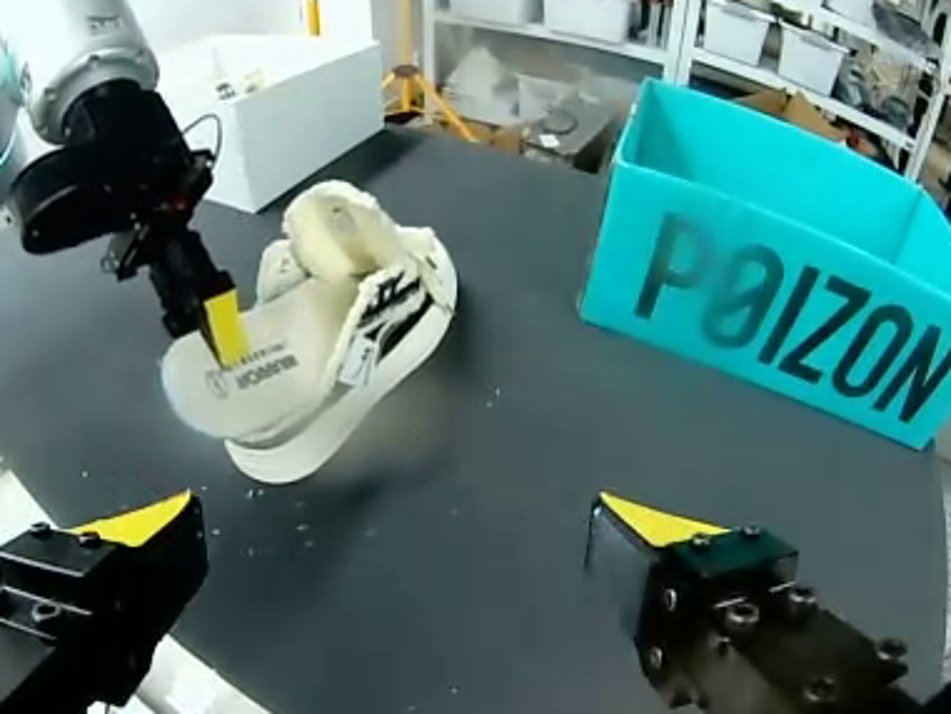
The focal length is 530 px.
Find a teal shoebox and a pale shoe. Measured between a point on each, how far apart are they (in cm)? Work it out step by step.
Teal shoebox: at (799, 290), depth: about 31.5 cm
Pale shoe: at (328, 340), depth: about 34.1 cm
Offset across the image: about 35.3 cm
Depth offset = 34.1 - 31.5 = 2.6 cm
Total distance = sqrt(offset across the image^2 + depth offset^2) = sqrt(35.3^2 + 2.6^2) = 35.4 cm
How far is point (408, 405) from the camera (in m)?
0.386
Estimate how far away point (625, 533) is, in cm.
9.5
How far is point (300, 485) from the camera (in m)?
0.336
